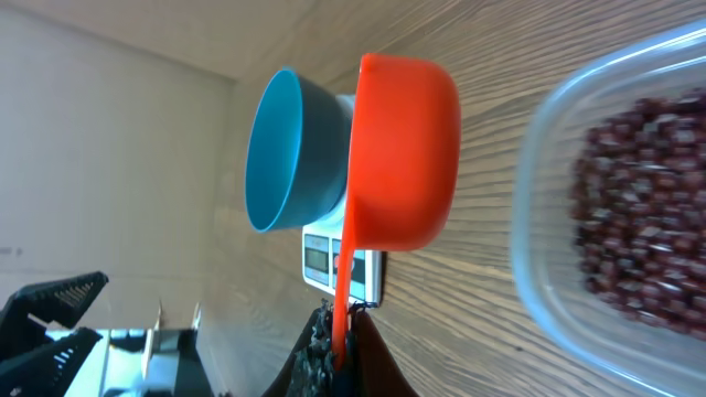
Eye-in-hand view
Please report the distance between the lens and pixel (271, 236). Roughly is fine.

Maybe 0.62 metres.

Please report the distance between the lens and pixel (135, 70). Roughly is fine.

Maybe 0.91 metres.

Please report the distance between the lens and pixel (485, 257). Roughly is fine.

Maybe 0.25 metres.

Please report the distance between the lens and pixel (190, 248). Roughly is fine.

Maybe 1.07 metres.

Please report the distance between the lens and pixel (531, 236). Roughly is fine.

Maybe 0.15 metres.

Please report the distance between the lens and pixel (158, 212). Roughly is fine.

Maybe 1.01 metres.

